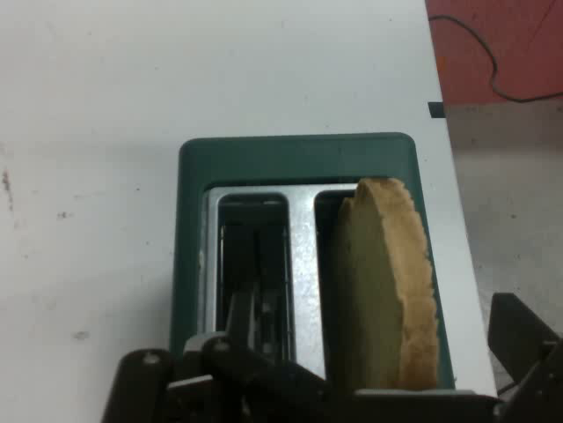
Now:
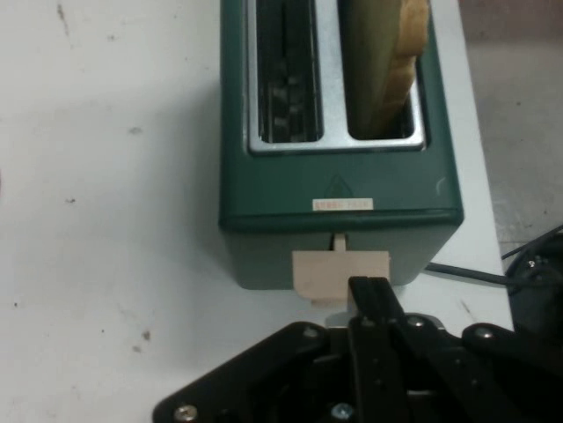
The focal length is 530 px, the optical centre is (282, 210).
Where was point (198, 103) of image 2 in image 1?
[158, 297]
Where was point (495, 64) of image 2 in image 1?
[486, 174]
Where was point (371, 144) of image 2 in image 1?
out of view
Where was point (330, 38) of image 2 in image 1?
[308, 322]
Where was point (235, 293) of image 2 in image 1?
out of view
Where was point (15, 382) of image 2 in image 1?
out of view
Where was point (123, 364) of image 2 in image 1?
out of view
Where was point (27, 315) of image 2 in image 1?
out of view
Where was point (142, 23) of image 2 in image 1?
[99, 197]
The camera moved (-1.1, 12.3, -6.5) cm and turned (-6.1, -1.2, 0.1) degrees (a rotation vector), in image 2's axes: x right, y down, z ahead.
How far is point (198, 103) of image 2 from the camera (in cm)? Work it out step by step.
Match in image 1: (158, 297)
Lens distortion: small
Corrected for the turn = (158, 297) rotated by (6.1, 1.2, -0.1) degrees = (171, 240)
Parallax in y = 240 - 103 = 137 px
Pixels from centre = 240 - 210 = 30 px
Depth = (focal length * move down - pixels from centre * move ahead) / parallax = (530 * 12.3 - 30 * (-6.5)) / 137 = (6519 - (-195)) / 137 = 6714 / 137 = 49.0 cm
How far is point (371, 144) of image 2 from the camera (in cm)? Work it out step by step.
Match in image 1: out of view, so can't triangulate
Estimated depth ~ 27.8 cm
